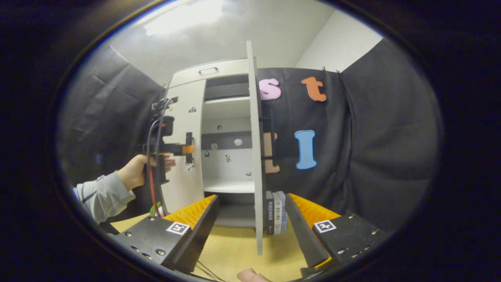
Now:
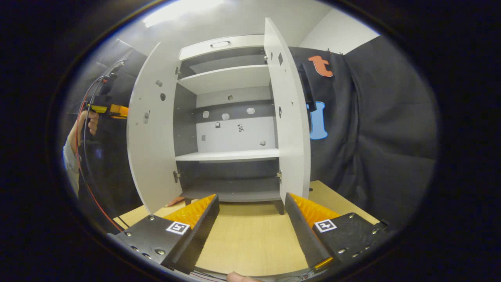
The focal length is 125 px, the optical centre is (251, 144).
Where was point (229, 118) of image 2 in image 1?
[217, 148]
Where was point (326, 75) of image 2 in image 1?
[318, 99]
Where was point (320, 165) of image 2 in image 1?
[307, 194]
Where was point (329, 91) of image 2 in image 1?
[321, 117]
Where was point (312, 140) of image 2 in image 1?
[299, 168]
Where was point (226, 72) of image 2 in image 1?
[212, 105]
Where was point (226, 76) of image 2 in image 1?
[213, 108]
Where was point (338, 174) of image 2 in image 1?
[326, 202]
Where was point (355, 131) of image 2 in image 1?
[347, 158]
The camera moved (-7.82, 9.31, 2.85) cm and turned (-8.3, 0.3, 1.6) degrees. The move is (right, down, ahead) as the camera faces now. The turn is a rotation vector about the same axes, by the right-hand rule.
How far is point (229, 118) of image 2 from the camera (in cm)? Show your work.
In image 1: (217, 148)
Lens distortion: small
Corrected for the turn = (217, 148) rotated by (8.3, -0.3, -1.6) degrees = (216, 131)
Disparity in x = 216 − 229 = -13 px
Pixels from centre = 216 − 251 = -35 px
Depth = (focal length × move right − pixels from centre × move ahead) ÷ disparity = (125 × (-7.82) − (-35) × 2.85) ÷ (-13) = (-977.5 − (-99.75)) ÷ (-13) = -877.75 ÷ (-13) = 67.5 cm
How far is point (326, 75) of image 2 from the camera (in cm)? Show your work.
In image 1: (318, 99)
Lens distortion: too large to triangulate
Estimated depth ≈ 66.3 cm
